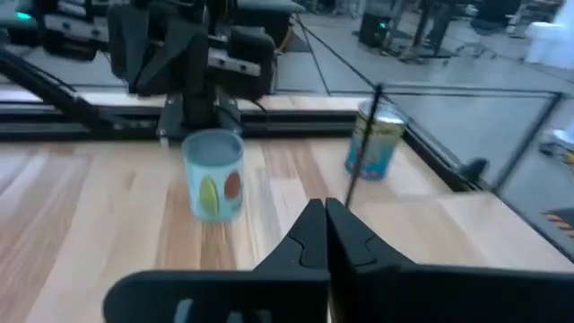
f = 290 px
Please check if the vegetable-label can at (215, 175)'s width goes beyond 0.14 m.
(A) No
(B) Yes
A
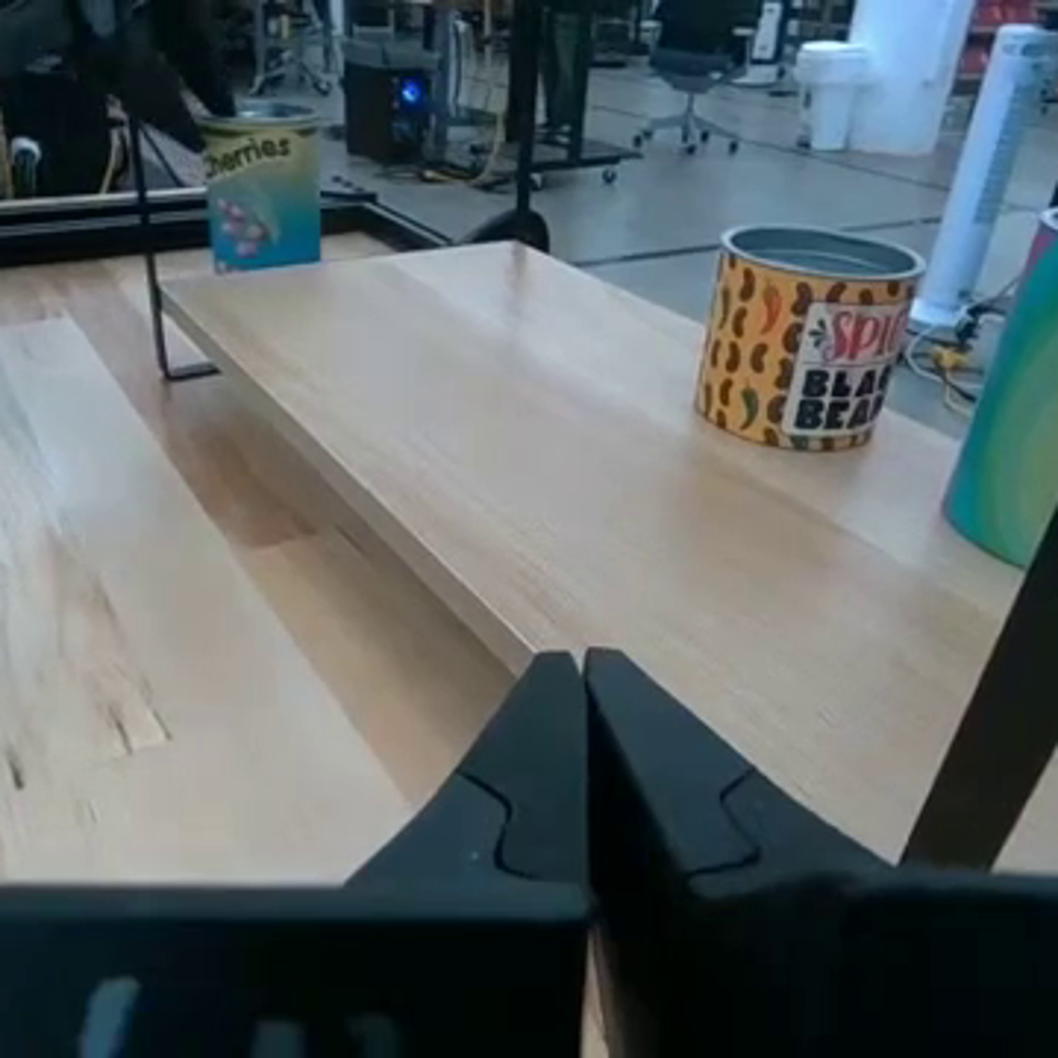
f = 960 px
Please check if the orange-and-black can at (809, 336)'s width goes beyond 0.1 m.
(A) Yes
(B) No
B
